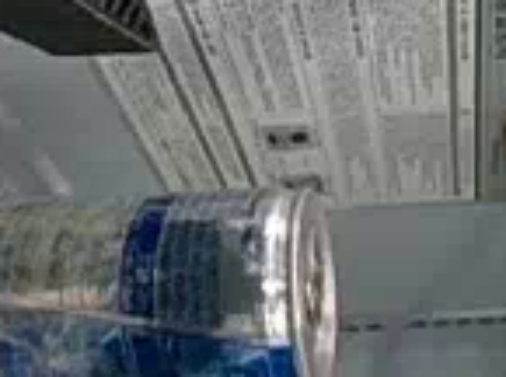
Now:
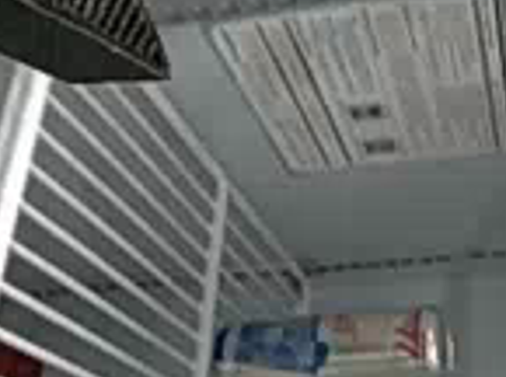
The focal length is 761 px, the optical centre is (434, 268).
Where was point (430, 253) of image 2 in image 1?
[357, 319]
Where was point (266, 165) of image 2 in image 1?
hidden
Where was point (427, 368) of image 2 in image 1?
out of view
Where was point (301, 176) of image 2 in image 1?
hidden
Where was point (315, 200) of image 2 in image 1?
hidden
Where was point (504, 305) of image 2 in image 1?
out of view
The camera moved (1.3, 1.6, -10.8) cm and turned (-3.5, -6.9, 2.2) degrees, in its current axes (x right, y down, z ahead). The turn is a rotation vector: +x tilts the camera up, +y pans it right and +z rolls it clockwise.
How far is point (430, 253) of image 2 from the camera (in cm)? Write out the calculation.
In image 1: (357, 319)
Lens distortion: small
Corrected for the turn = (357, 319) rotated by (3.5, 6.9, -2.2) degrees = (450, 273)
Disparity in x = 450 - 430 = 20 px
Pixels from centre = 450 - 434 = 16 px
Depth = (focal length * move right - pixels from centre * move ahead) / disparity = (761 * 1.3 - 16 * (-10.8)) / 20 = (989.3 - (-172.8)) / 20 = 1162.1 / 20 = 58.1 cm
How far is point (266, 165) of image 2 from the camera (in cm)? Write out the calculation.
In image 1: hidden, so can't triangulate
Depth ~ 47.5 cm
